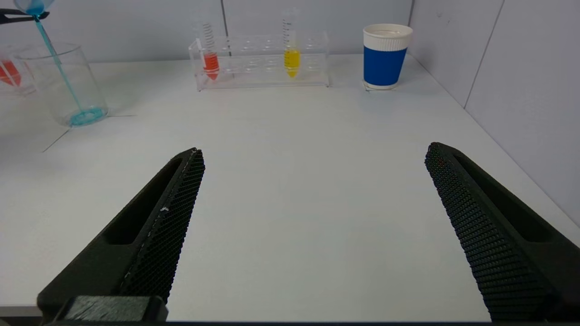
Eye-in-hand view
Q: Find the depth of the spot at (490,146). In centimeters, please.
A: 36.7 cm.
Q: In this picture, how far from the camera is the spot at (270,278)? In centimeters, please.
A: 23.4 cm.
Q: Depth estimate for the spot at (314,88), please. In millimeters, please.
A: 517 mm.
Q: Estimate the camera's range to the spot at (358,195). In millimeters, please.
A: 305 mm.
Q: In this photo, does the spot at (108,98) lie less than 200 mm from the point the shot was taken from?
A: No.
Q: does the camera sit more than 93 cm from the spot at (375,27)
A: No.
